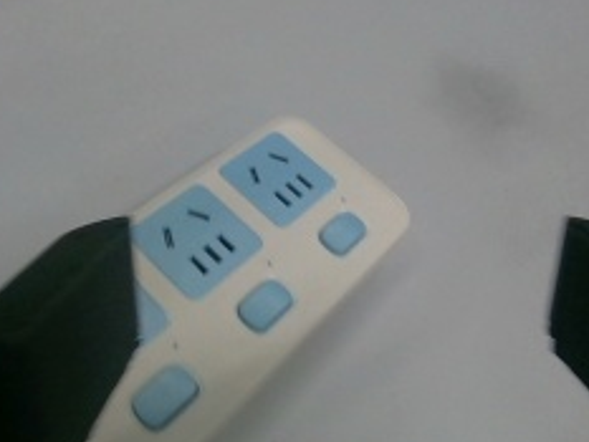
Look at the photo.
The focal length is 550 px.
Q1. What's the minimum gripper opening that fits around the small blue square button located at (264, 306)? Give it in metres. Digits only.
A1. 0.018

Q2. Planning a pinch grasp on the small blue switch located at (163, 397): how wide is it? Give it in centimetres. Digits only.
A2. 1.3

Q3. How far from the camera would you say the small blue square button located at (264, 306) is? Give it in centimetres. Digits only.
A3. 17.9

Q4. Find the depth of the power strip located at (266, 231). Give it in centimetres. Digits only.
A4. 19.5

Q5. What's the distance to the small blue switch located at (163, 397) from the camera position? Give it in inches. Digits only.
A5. 6.1

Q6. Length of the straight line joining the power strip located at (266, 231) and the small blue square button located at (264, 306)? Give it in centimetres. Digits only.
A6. 2.9

